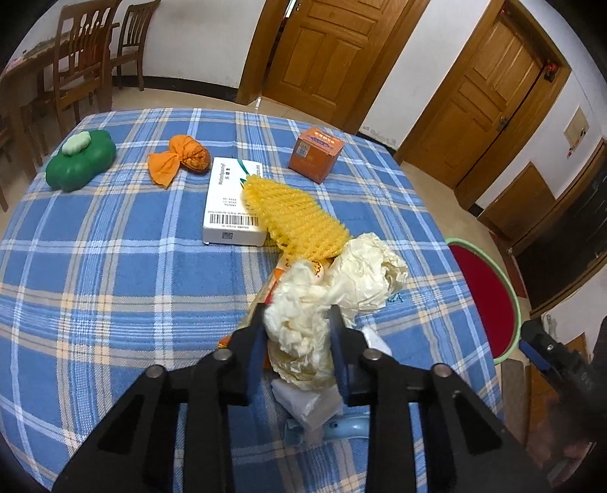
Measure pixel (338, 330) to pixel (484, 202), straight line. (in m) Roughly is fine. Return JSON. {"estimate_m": 2.49}
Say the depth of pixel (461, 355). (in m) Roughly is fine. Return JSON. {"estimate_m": 0.18}
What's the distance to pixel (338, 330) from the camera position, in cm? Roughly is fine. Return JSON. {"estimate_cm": 9}
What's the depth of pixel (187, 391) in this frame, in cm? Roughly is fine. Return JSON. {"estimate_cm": 6}
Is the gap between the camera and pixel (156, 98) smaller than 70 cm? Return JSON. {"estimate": false}
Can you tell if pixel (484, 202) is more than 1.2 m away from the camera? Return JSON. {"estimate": true}
